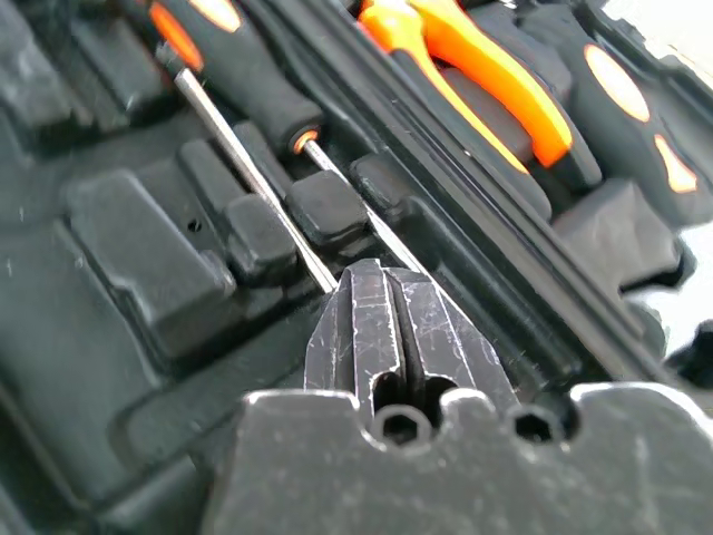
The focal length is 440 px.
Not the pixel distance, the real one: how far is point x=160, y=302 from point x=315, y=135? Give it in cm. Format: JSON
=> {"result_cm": 6}
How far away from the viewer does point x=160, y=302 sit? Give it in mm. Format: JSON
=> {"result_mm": 97}
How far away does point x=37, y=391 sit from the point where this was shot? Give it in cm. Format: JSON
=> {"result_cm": 9}
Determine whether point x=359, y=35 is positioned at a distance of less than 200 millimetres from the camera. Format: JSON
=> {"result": true}
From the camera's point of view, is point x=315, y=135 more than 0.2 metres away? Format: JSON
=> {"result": false}
